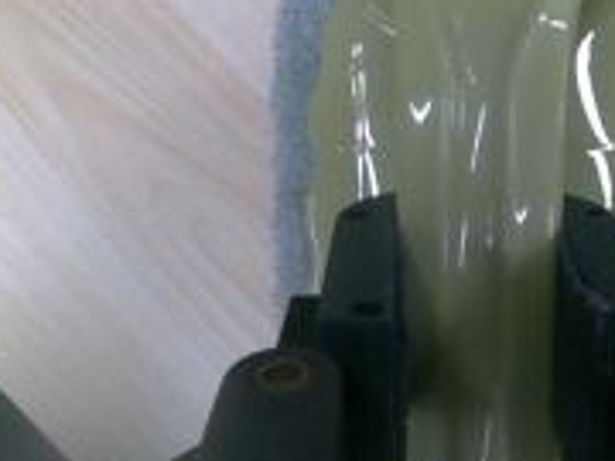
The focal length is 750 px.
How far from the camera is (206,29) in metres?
0.192

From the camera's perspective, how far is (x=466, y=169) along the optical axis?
0.277 ft

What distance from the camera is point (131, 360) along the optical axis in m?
0.206

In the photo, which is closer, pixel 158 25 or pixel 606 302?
pixel 606 302

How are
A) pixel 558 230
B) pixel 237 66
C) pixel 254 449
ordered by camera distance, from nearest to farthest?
pixel 254 449 → pixel 558 230 → pixel 237 66

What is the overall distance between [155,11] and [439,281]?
136 mm

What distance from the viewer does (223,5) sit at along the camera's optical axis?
0.191 metres

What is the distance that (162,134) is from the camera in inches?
7.79

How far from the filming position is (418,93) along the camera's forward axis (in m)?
0.086

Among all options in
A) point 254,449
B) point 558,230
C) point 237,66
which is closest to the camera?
point 254,449

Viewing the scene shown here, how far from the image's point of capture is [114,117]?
0.657 feet

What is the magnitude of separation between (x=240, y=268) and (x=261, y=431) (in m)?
0.134

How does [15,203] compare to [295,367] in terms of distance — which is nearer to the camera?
[295,367]

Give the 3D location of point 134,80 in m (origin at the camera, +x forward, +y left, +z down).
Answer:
(0.198, 0.044, -0.039)

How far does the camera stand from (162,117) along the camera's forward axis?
7.77 inches

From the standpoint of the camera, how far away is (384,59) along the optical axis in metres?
0.094

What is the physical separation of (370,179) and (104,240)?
0.403ft

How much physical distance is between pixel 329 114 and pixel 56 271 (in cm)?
12.9

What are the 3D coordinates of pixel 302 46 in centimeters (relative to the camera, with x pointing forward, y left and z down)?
(10.8, 0.0, -2.7)

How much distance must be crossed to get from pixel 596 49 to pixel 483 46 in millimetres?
18

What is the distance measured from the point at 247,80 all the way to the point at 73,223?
0.061 meters

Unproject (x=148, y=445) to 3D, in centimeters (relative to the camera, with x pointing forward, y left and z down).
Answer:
(20.8, 4.2, 5.8)

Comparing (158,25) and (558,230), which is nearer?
(558,230)
